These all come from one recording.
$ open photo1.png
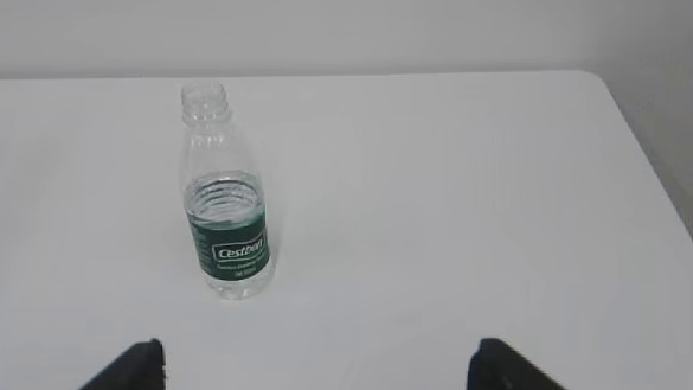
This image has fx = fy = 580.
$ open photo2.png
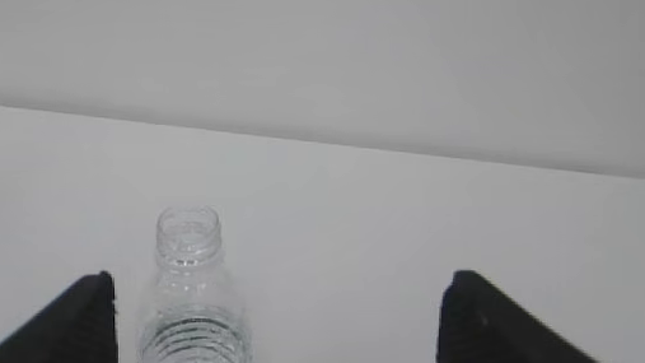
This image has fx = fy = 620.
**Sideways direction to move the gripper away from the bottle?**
right

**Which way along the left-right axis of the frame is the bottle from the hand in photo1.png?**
left

